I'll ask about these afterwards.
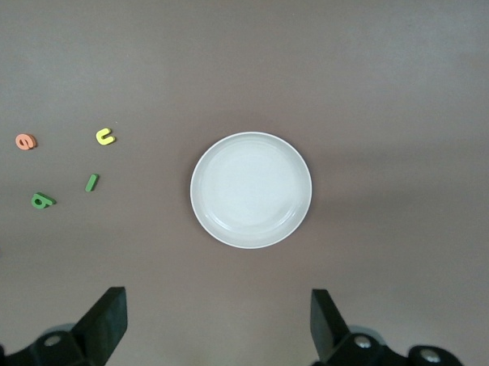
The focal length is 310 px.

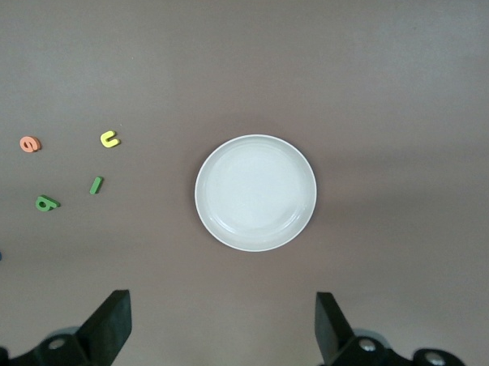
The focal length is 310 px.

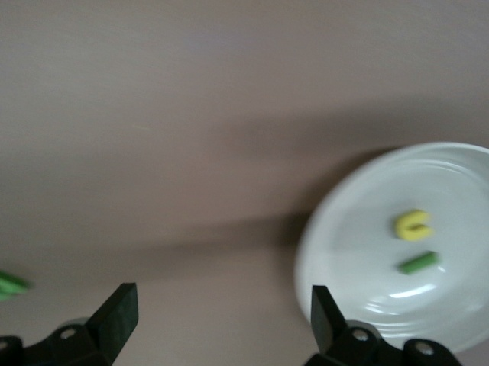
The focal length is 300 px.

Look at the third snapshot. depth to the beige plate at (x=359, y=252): 251 millimeters
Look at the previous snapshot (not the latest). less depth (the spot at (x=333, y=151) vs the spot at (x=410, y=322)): the spot at (x=333, y=151)
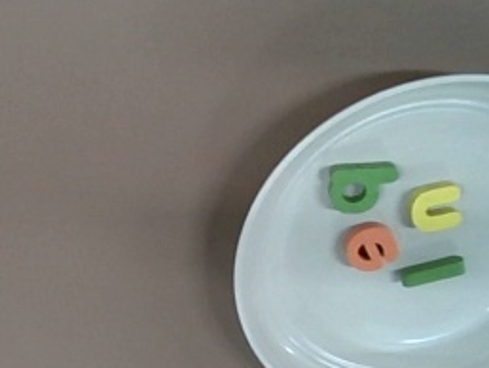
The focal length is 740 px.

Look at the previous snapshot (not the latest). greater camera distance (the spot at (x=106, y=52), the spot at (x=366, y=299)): the spot at (x=366, y=299)
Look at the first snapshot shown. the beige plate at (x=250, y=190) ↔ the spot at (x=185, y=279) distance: 206 millimeters
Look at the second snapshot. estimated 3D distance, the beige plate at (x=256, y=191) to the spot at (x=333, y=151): 144 millimeters
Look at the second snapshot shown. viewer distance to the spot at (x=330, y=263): 567 millimeters
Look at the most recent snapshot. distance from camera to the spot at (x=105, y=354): 415 millimeters
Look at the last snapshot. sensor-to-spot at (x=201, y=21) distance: 352 millimeters
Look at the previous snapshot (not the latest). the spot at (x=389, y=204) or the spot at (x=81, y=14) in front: the spot at (x=81, y=14)
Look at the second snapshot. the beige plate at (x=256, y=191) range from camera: 529 millimeters
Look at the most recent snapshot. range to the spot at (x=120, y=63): 355 millimeters
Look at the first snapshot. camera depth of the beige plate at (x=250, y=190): 530 millimeters
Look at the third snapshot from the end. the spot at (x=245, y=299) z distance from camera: 583 millimeters
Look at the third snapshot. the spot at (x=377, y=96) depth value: 218 millimeters
